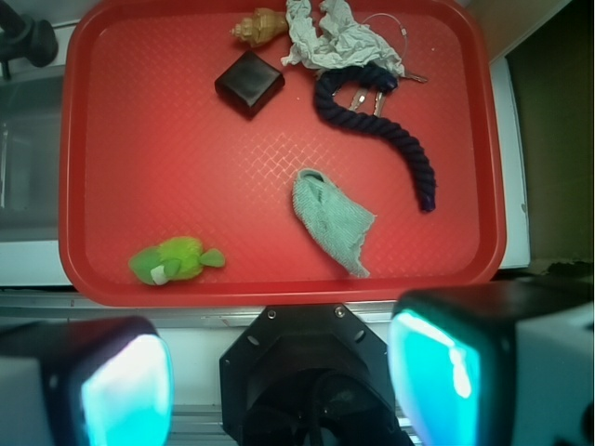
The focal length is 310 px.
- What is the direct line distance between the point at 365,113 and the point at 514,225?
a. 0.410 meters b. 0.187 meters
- b
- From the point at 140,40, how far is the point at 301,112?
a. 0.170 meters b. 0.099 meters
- a
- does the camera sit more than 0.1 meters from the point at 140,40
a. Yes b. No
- a
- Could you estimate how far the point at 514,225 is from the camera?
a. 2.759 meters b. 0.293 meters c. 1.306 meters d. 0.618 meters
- b
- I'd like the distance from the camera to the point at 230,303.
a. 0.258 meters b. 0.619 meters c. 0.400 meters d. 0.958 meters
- a
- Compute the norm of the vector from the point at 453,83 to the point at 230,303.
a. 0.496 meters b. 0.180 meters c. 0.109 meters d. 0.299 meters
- d
